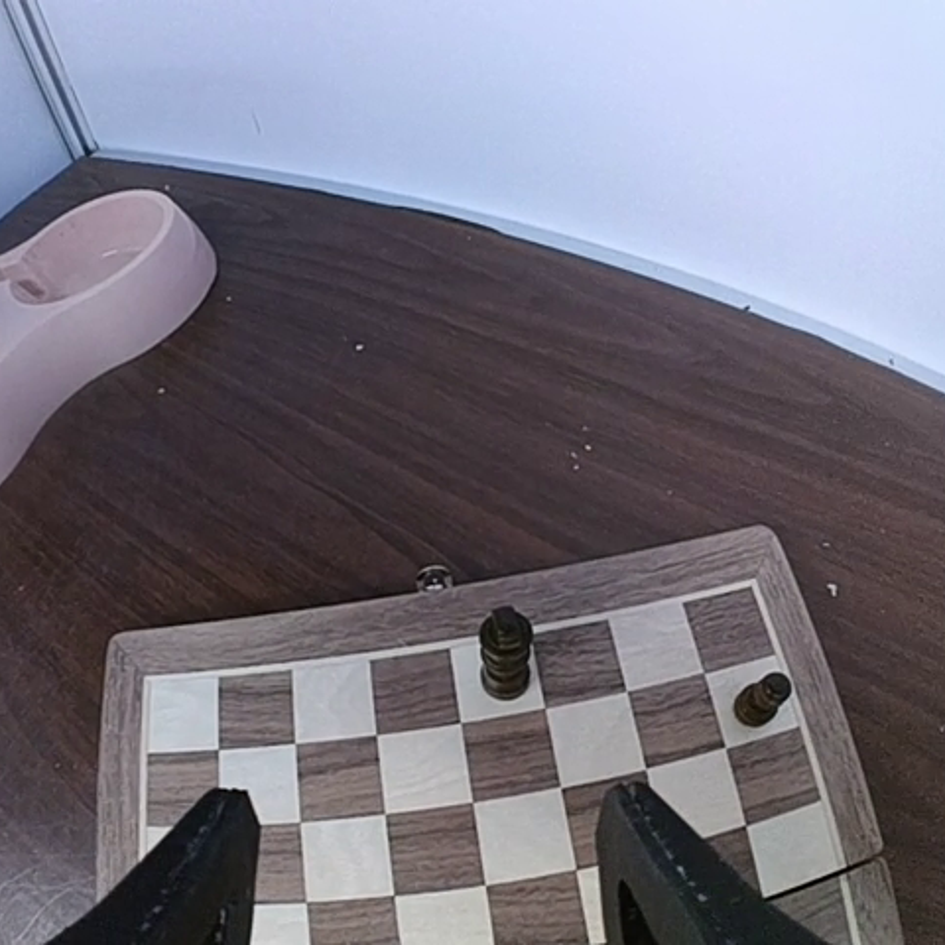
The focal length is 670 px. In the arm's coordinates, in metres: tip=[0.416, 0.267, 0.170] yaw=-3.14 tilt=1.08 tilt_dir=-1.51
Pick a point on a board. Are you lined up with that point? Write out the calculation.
Board: pixel (428, 808)
Going straight down, the gripper lands at: (476, 871)
Offset right in the picture ≈ -0.016 m
Offset up in the picture ≈ 0.023 m
Picture right, in the arm's axes = (cos(yaw), sin(yaw)) = (cos(-3.14), sin(-3.14)) = (-1.000, -0.002)
Picture up, in the arm's axes = (-sin(yaw), cos(yaw)) = (0.002, -1.000)
Move = offset right · picture right + offset up · picture up = -0.016 · (-1.000, -0.002) + 0.023 · (0.002, -1.000) = (0.016, -0.023) m
New position = tip + move = (0.416, 0.267) + (0.016, -0.023) = (0.432, 0.244) m
Length of the move = √(0.016² + (-0.023)²) = 0.028 m
Lined up (within 0.02 m)? 0.028 ≥ 0.02, so no
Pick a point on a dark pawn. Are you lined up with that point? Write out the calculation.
Dark pawn: pixel (506, 634)
Going straight down, the gripper lands at: (476, 871)
Offset right in the picture ≈ 0.014 m
Offset up in the picture ≈ 0.066 m
Picture right, in the arm's axes = (cos(yaw), sin(yaw)) = (cos(-3.14), sin(-3.14)) = (-1.000, -0.002)
Picture up, in the arm's axes = (-sin(yaw), cos(yaw)) = (0.002, -1.000)
Move = offset right · picture right + offset up · picture up = 0.014 · (-1.000, -0.002) + 0.066 · (0.002, -1.000) = (-0.014, -0.066) m
New position = tip + move = (0.416, 0.267) + (-0.014, -0.066) = (0.402, 0.201) m
Length of the move = √((-0.014)² + (-0.066)²) = 0.067 m
Lined up (within 0.02 m)? 0.067 ≥ 0.02, so no
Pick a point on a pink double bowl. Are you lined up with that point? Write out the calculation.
Pink double bowl: pixel (142, 280)
Going straight down, the gripper lands at: (476, 871)
Offset right in the picture ≈ -0.187 m
Offset up in the picture ≈ 0.317 m
Picture right, in the arm's axes = (cos(yaw), sin(yaw)) = (cos(-3.14), sin(-3.14)) = (-1.000, -0.002)
Picture up, in the arm's axes = (-sin(yaw), cos(yaw)) = (0.002, -1.000)
Move = offset right · picture right + offset up · picture up = -0.187 · (-1.000, -0.002) + 0.317 · (0.002, -1.000) = (0.188, -0.317) m
New position = tip + move = (0.416, 0.267) + (0.188, -0.317) = (0.604, -0.050) m
Length of the move = √(0.188² + (-0.317)²) = 0.369 m
Lined up (within 0.02 m)? 0.369 ≥ 0.02, so no
